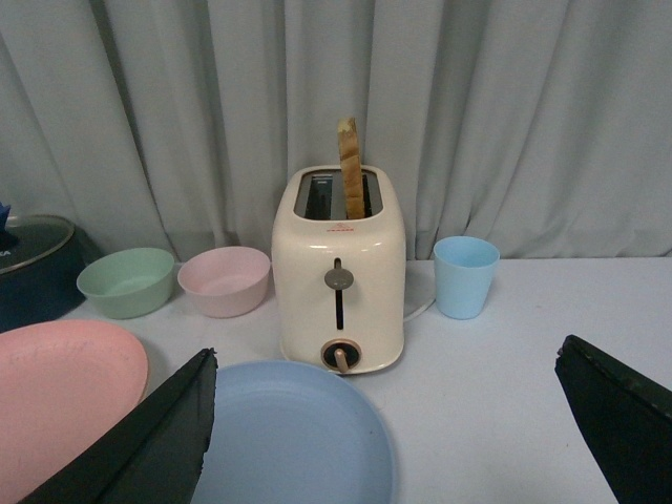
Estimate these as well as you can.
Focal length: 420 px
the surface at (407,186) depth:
20.8 in
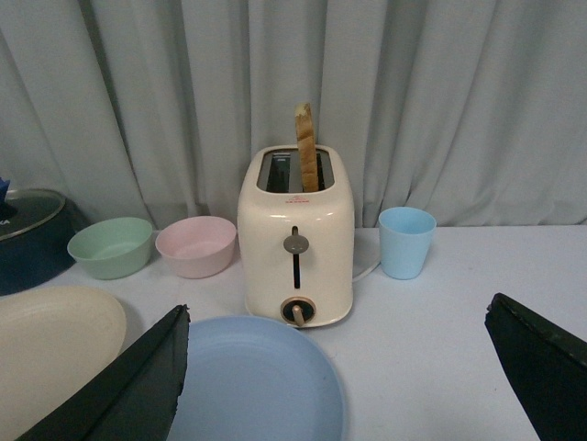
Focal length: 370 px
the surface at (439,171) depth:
21.6 in
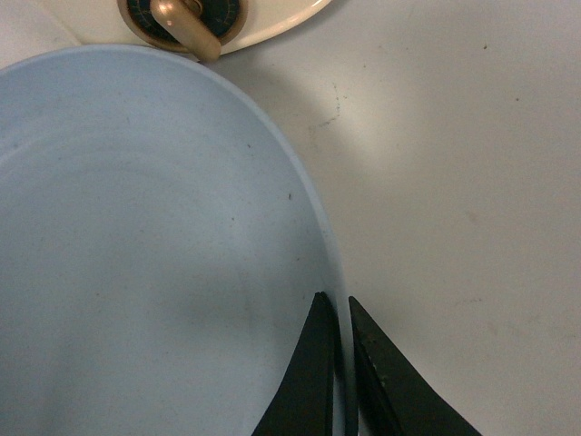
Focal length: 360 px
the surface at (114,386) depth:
4.8 in
